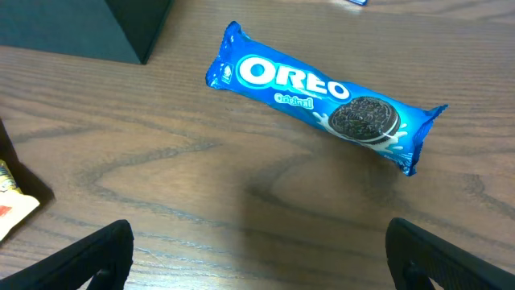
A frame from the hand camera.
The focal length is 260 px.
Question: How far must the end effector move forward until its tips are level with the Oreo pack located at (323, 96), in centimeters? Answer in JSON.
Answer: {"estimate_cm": 11.7}

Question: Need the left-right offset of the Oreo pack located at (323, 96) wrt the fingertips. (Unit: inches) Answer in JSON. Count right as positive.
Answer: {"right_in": 1.9}

